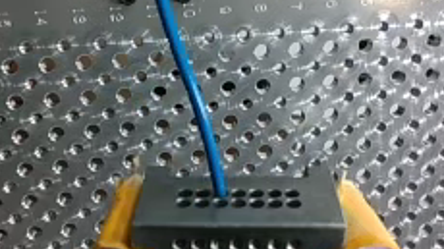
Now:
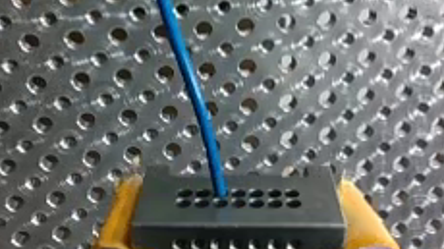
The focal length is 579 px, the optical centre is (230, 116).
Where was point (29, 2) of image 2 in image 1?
[53, 68]
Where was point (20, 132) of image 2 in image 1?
[41, 172]
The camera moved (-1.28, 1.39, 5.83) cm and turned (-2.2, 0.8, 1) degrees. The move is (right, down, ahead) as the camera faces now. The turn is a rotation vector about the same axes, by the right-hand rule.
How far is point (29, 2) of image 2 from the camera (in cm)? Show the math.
In image 1: (53, 68)
Lens distortion: small
With the camera's turn undone = (53, 68) rotated by (2.2, -0.8, -1) degrees = (42, 48)
Shift in y = 48 − 2 = 46 px
Pixels from centre = 48 − 116 = -68 px
Depth = (focal length × move down − pixels from centre × move ahead) / shift = (579 × 1.39 − (-68) × 5.83) / 46 = (804.81 − (-396.44)) / 46 = 1201.25 / 46 = 26.1 cm
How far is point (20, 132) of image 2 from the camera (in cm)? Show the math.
In image 1: (41, 172)
Lens distortion: small
With the camera's turn undone = (41, 172) rotated by (2.2, -0.8, -1) degrees = (33, 153)
Shift in y = 153 − 132 = 21 px
Pixels from centre = 153 − 116 = 37 px
Depth = (focal length × move down − pixels from centre × move ahead) / shift = (579 × 1.39 − 37 × 5.83) / 21 = (804.81 − 215.71) / 21 = 589.1 / 21 = 28.1 cm
